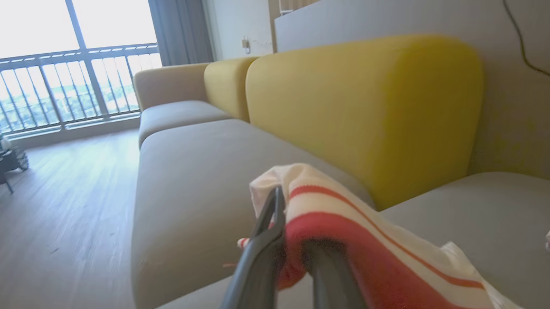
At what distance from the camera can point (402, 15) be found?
82.4cm

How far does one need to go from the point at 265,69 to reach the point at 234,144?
462mm

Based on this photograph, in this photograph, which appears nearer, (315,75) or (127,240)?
(315,75)

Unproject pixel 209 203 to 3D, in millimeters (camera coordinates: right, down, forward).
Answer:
(-150, 113, 605)

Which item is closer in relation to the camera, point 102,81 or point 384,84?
point 384,84

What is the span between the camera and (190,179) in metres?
0.744

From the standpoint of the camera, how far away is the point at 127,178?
5.992 ft

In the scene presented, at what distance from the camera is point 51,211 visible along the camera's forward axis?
4.938 ft

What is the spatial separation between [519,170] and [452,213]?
0.369 m

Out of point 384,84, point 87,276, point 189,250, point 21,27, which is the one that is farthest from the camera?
point 21,27

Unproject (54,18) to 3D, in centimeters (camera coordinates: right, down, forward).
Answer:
(-250.6, -154.3, 292.8)

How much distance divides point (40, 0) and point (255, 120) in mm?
3193

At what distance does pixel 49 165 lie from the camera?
228.9 centimetres

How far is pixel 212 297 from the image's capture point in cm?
35.1

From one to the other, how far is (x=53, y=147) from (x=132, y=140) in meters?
0.920

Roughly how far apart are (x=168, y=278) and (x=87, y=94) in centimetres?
367.0

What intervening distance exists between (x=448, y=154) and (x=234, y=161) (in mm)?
616

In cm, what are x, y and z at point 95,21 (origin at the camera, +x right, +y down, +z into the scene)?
(-214.1, -159.5, 311.2)

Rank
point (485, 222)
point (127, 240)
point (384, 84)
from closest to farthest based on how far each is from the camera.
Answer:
point (485, 222)
point (384, 84)
point (127, 240)

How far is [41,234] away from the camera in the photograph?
4.217 ft

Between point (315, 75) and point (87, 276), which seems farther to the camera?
point (87, 276)

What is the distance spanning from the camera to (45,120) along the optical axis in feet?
10.403

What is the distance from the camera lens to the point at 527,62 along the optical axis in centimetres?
54.2
